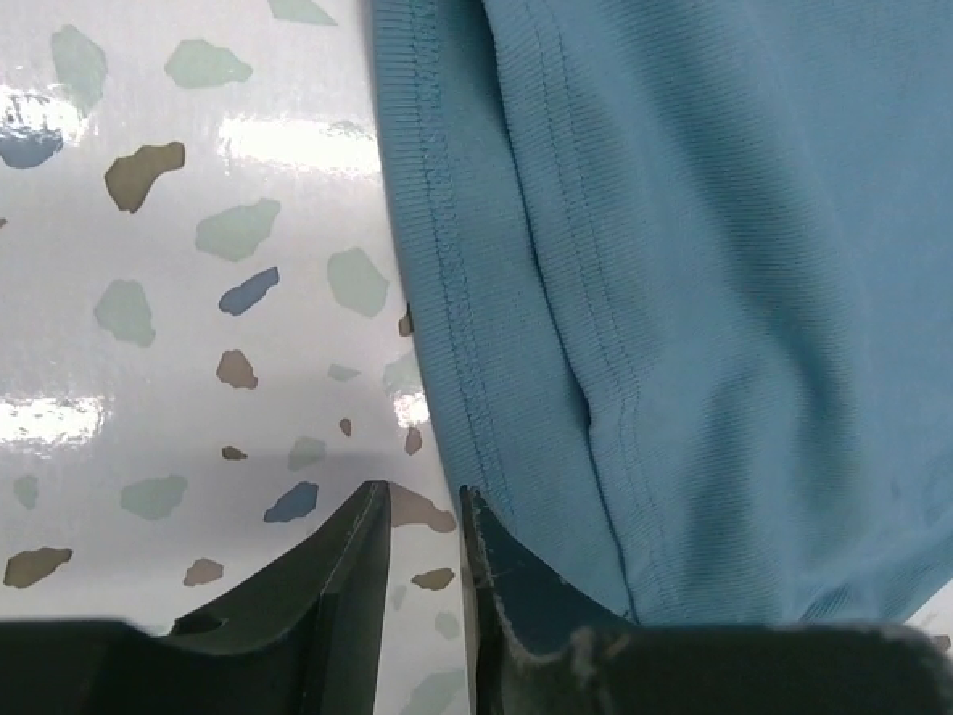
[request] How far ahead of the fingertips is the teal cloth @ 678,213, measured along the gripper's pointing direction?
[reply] approximately 8.6 cm
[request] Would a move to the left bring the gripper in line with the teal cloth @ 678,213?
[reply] nope
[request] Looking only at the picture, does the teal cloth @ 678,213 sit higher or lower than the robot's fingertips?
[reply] higher
